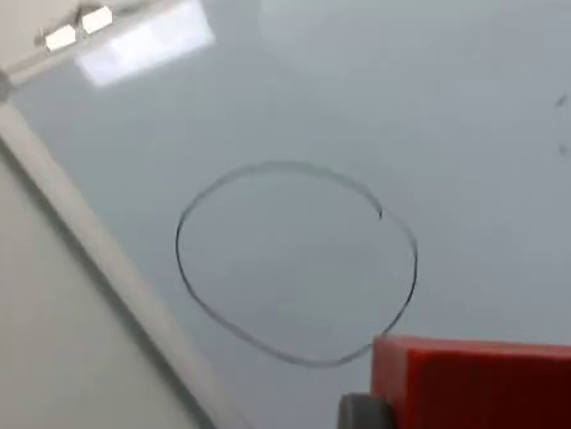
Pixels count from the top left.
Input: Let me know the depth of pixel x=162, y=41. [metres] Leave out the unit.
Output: 0.494
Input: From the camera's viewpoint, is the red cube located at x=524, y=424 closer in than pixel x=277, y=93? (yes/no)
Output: Yes
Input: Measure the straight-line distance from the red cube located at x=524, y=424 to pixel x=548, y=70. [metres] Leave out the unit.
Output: 0.432
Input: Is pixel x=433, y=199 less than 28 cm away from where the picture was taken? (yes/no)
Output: No
